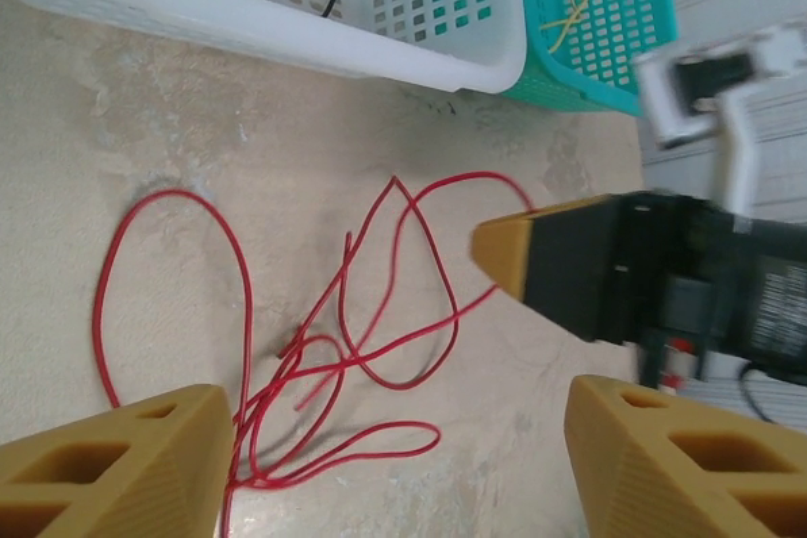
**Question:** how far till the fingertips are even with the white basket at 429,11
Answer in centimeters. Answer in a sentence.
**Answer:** Ignoring sideways offset, the white basket at 429,11 is ahead of the fingertips along the gripper's axis by 26.8 centimeters.

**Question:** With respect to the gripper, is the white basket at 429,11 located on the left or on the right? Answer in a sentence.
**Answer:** Horizontally, the white basket at 429,11 is offset from the gripper to the right.

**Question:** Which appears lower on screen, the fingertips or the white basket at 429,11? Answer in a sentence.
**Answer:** The fingertips are lower in the image.

